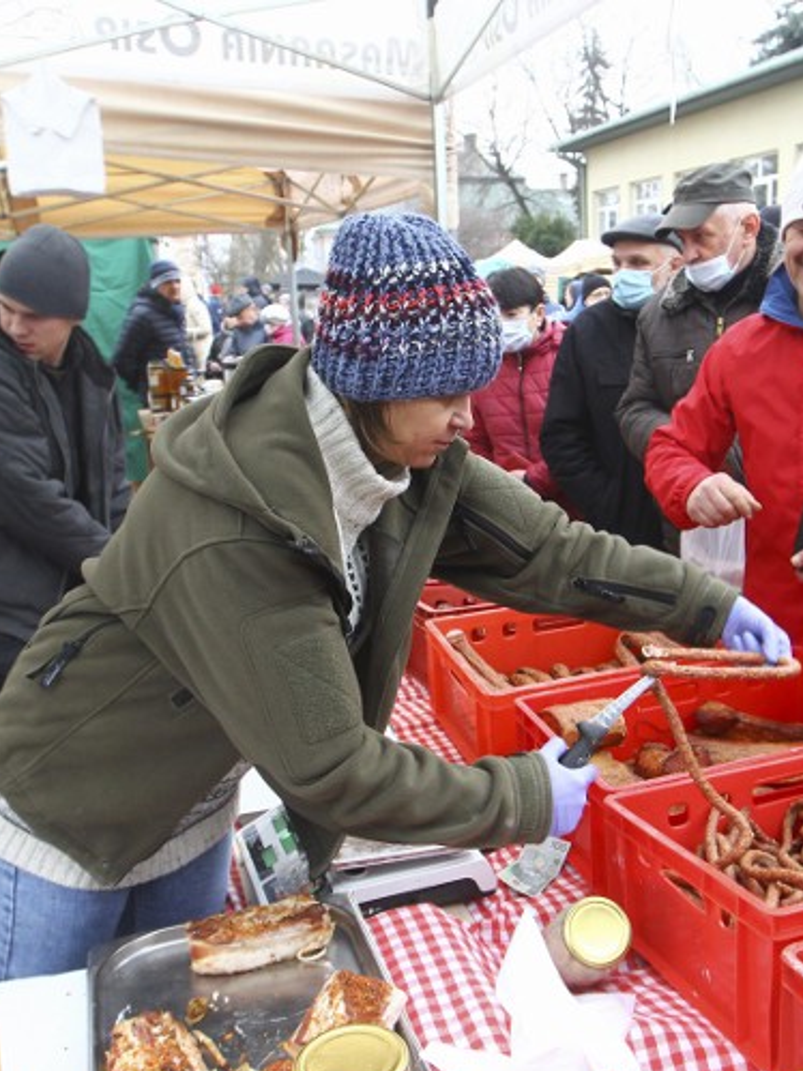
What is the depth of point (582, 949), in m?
1.732
